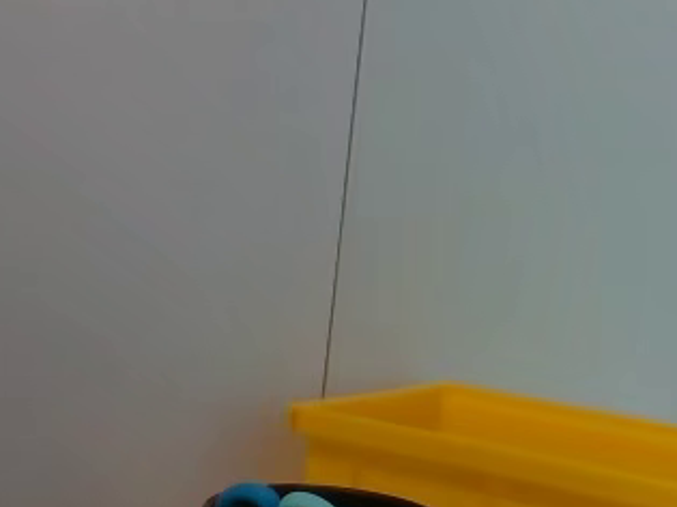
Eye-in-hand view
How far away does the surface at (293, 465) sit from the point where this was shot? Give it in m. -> The camera is 0.600 metres from the surface at (293, 465).
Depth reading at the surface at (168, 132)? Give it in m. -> Somewhere near 0.525 metres.
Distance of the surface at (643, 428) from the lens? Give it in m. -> About 0.594 metres.
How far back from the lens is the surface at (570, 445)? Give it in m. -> That's 0.611 metres.
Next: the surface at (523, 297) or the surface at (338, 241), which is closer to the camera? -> The surface at (338, 241).
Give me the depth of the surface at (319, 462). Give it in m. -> I'd estimate 0.542 metres.
